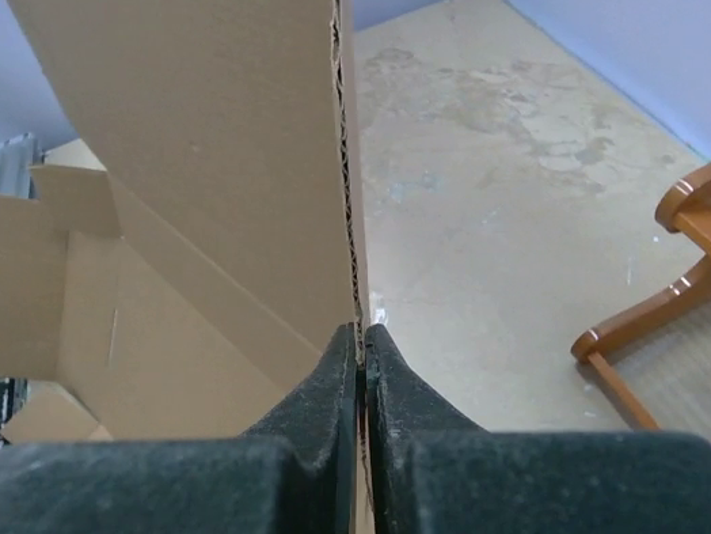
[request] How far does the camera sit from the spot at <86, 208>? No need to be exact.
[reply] I'd estimate 0.37 meters.
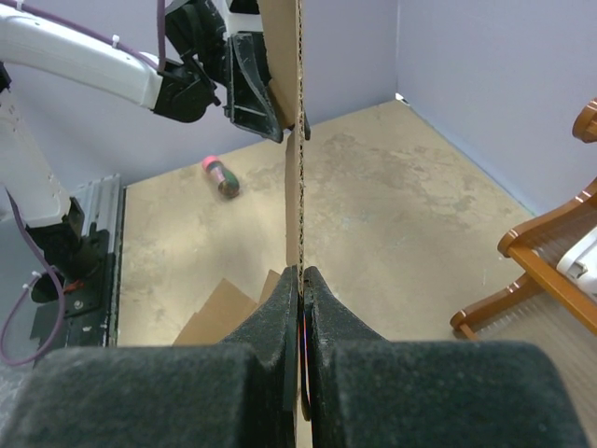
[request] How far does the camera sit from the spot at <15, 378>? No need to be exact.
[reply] I'd estimate 0.55 meters.
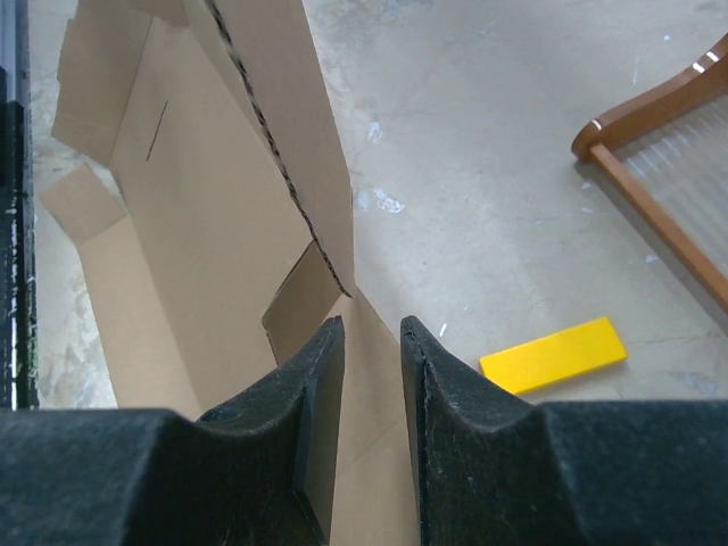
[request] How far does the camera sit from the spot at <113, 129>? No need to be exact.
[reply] I'd estimate 0.43 meters.
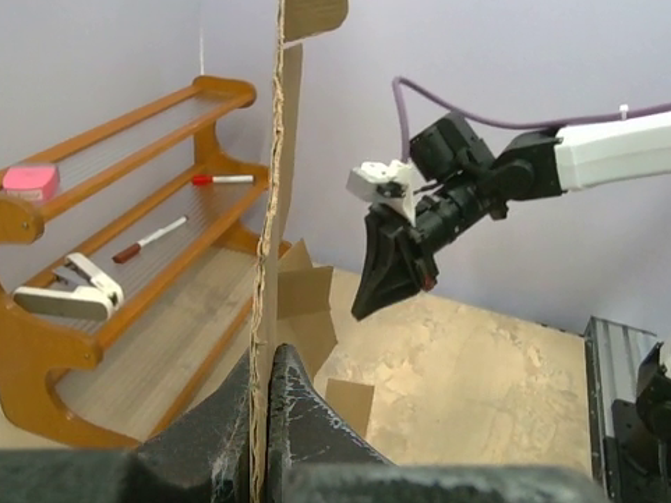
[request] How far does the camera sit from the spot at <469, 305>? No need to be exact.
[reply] I'd estimate 0.94 meters.
